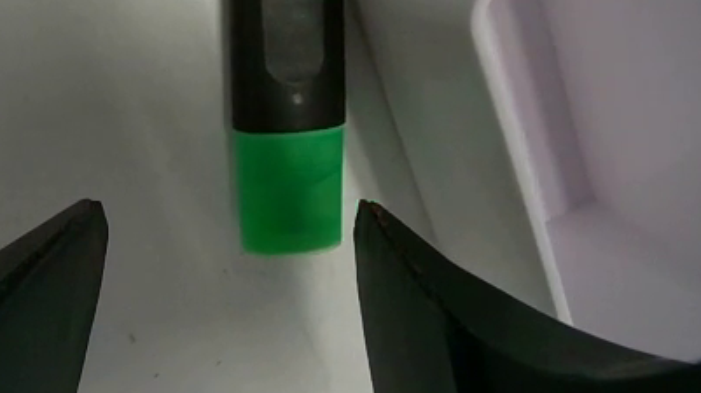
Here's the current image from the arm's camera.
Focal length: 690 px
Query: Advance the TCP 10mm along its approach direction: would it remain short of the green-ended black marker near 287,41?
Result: Yes.
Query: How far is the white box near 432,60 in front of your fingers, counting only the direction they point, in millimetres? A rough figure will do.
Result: Around 9mm.
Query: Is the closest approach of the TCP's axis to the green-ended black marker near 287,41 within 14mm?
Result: No.
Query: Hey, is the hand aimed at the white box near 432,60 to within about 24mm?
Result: No.
